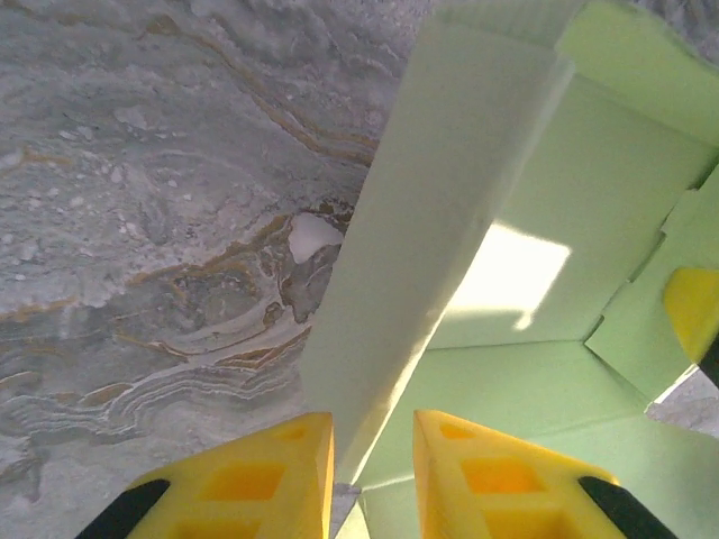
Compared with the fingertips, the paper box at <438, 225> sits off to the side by 0.013 m to the right.
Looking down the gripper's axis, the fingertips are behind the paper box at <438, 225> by 0.012 m.
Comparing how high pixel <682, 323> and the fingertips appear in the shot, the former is higher.
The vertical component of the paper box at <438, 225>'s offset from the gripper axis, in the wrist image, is 0.043 m up.
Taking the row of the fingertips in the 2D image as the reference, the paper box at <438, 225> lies above it.
